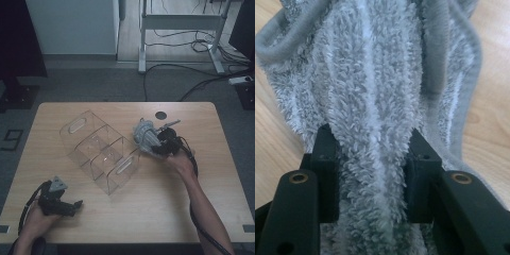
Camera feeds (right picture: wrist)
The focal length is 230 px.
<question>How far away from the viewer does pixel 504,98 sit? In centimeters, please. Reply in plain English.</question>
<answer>Pixel 504,98 sits 16.6 cm from the camera.</answer>
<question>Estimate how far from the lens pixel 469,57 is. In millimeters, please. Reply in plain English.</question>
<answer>Pixel 469,57 appears at a camera distance of 165 mm.</answer>
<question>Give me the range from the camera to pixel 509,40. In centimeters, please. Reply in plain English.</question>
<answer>Pixel 509,40 sits 18.3 cm from the camera.</answer>
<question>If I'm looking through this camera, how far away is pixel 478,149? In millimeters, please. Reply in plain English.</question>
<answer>Pixel 478,149 sits 152 mm from the camera.</answer>
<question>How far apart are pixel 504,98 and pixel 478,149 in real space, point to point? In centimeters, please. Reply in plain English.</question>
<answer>The distance from pixel 504,98 to pixel 478,149 is 4.1 cm.</answer>
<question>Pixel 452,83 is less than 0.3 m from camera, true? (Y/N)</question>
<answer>Y.</answer>
